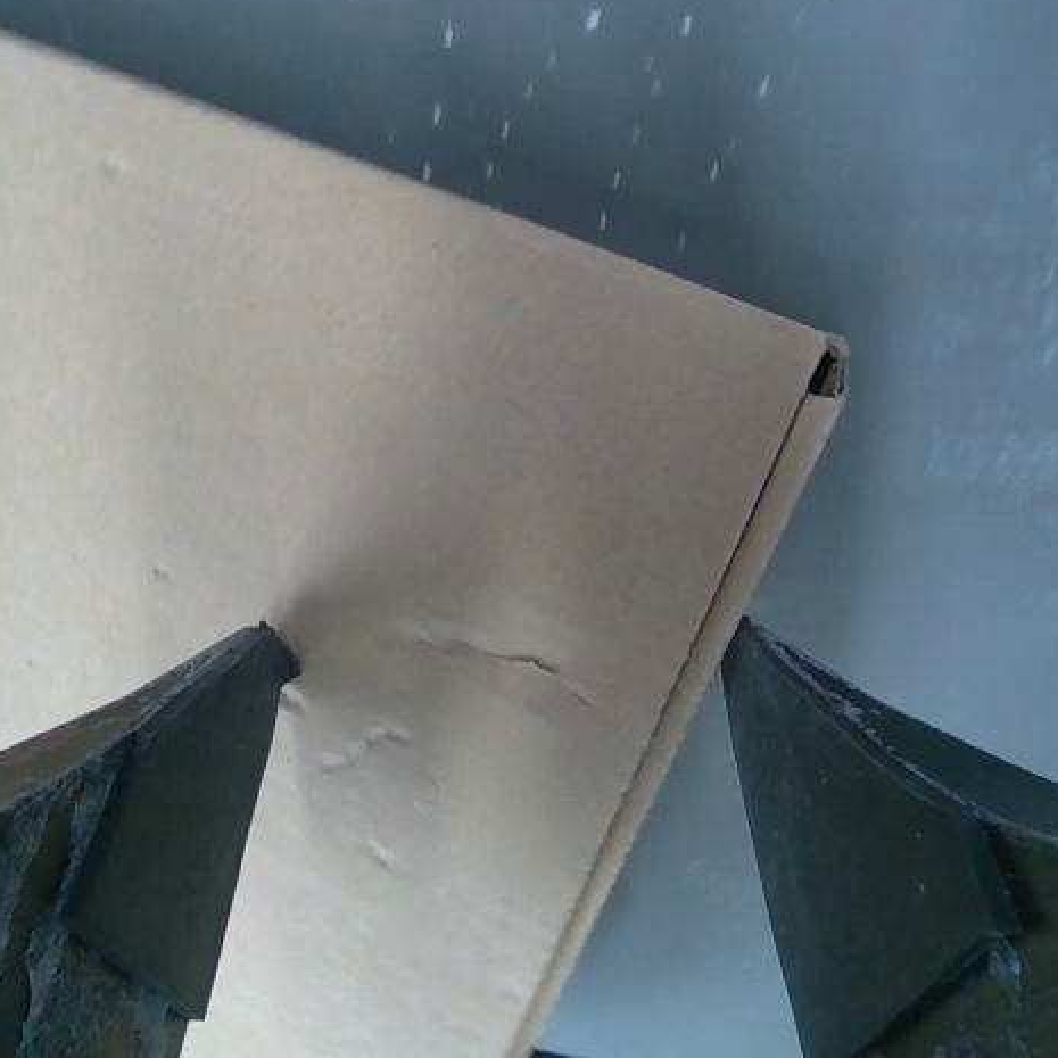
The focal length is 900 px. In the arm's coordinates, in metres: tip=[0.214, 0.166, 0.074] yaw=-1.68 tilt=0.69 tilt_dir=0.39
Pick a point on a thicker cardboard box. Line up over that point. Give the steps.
Thicker cardboard box: pixel (162, 376)
Going straight down, the gripper lands at: (501, 640)
Error right in the picture: about -0.058 m
Error up in the picture: about 0.042 m
Picture right, in the arm's axes = (cos(yaw), sin(yaw)) = (cos(-1.68), sin(-1.68)) = (-0.109, -0.994)
Picture up, in the arm's axes = (-sin(yaw), cos(yaw)) = (0.994, -0.109)
Move = error right * picture right + error up * picture up = -0.058 * (-0.109, -0.994) + 0.042 * (0.994, -0.109) = (0.048, 0.053) m
Goal = tip + move = (0.214, 0.166) + (0.048, 0.053) = (0.262, 0.219) m
Length of the move = sqrt(0.048^2 + 0.053^2) = 0.072 m
Lined up before the move (within 0.02 m)? 0.072 >= 0.02, so no
